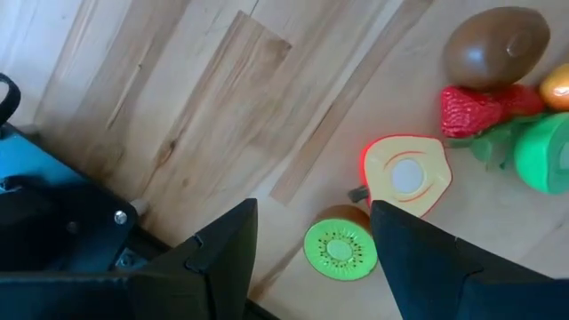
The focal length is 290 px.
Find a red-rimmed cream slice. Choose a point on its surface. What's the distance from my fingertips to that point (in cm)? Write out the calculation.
Where the fingertips would meet: at (313, 212), depth: about 11.0 cm
Red-rimmed cream slice: at (406, 174), depth: about 17.5 cm
Ahead = object depth - fingertip depth = 17.5 - 11.0 = 6.5 cm
Right of the fingertips: about 6.3 cm
Down from the fingertips: about -1.1 cm
Straight-line distance = sqrt(ahead^2 + right^2 + down^2) = sqrt(6.5^2 + 6.3^2 + (-1.1)^2) = 9.1 cm
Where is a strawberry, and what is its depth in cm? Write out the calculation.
Pixel: (476, 109)
Edges: (472, 92), (472, 134)
Size in the image = 134 - 92 = 42 px
True size: about 2.6 cm
Depth = focal length * true size / size in the image = 290 * 2.6 / 42 = 18.0 cm
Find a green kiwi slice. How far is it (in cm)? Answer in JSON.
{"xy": [340, 252], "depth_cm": 18.4}
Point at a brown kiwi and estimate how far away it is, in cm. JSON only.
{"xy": [497, 46], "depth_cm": 15.6}
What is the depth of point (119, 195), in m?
0.225
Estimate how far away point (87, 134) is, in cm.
21.8
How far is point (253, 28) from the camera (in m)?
0.193
